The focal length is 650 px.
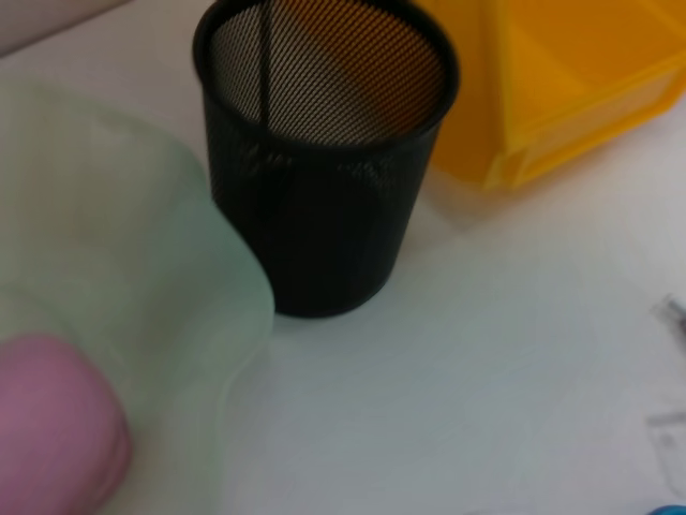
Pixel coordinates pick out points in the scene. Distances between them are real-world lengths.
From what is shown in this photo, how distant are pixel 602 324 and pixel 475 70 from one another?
123 millimetres

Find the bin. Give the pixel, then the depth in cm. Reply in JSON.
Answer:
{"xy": [556, 76], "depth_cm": 36.5}

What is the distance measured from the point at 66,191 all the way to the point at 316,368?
11.9 centimetres

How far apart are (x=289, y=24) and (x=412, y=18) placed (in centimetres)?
4.4

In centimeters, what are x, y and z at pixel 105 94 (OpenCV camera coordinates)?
(-11.4, -8.2, 32.5)

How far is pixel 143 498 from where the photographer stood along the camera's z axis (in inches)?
8.67

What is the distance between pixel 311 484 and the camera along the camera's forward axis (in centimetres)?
23.4

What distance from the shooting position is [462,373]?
264 mm

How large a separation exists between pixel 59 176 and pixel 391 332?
0.475 feet

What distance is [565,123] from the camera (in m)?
0.263

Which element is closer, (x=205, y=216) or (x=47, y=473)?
(x=47, y=473)

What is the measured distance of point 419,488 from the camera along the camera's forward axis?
237mm

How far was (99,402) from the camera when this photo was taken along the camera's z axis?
0.202 m

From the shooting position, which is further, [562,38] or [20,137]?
[562,38]

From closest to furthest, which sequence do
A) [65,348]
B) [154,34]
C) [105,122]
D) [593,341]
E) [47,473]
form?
[47,473], [65,348], [105,122], [593,341], [154,34]

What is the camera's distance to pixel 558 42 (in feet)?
1.190

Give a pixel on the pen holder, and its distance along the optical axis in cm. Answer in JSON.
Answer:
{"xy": [321, 193], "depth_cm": 20.5}

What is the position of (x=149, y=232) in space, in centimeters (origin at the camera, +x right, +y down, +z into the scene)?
(-7.0, -1.1, 24.6)

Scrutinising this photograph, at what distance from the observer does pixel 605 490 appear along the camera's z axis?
0.801 feet
